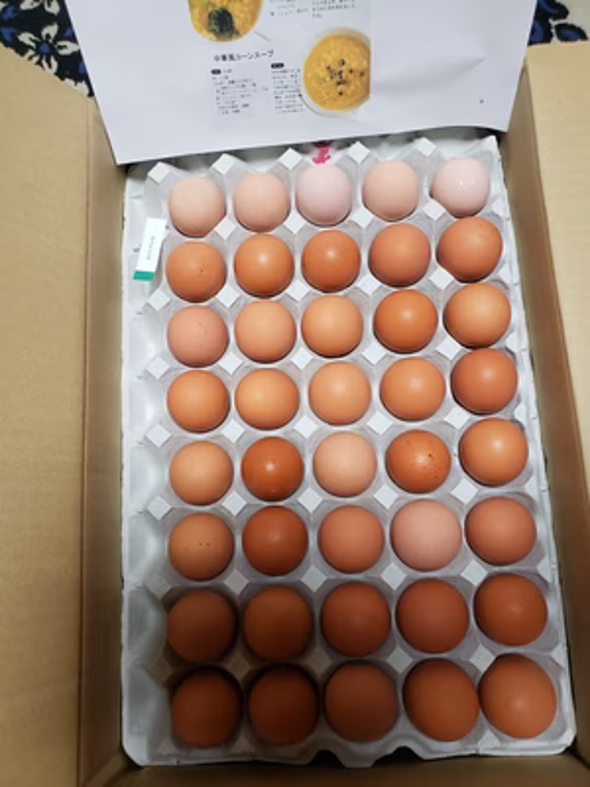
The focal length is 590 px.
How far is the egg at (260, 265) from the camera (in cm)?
43.5
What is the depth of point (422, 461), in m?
0.382
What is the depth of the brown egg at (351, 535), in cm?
39.6
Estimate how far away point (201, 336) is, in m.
0.405
